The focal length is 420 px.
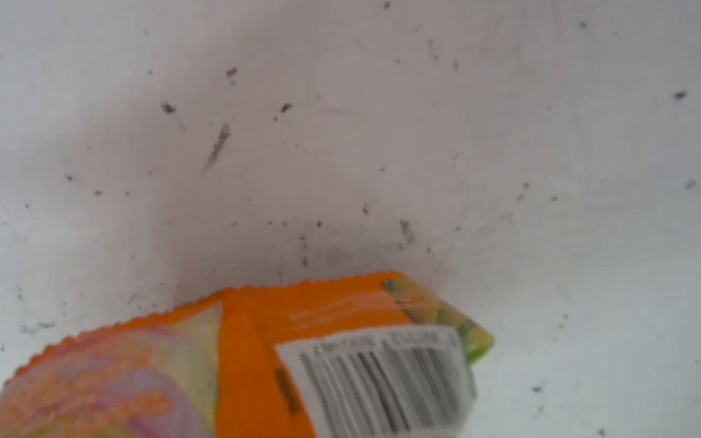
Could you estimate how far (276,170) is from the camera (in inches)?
3.89

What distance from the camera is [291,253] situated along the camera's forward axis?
4.04 inches

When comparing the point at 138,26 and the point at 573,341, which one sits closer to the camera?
the point at 138,26

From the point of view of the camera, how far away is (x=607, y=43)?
10.4 centimetres

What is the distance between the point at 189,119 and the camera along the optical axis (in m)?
0.09

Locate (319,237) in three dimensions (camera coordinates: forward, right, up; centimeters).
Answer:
(10.3, -0.9, -0.5)

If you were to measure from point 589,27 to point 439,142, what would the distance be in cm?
3.5

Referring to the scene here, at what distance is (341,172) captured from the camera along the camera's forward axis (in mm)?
101

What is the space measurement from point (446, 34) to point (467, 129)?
0.02 metres

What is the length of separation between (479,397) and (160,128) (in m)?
0.10

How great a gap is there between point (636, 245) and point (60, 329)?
0.14 m

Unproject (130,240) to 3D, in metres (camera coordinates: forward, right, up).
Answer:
(0.096, -0.056, -0.005)

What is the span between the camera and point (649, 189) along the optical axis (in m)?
0.11

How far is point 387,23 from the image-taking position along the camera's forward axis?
9.7 cm

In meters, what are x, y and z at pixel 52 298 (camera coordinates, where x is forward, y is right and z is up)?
(0.096, -0.080, -0.020)

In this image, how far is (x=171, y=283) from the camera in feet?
0.33

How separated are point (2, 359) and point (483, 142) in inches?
5.39

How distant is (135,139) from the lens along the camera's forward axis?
0.305 ft

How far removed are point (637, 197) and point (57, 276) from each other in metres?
0.14
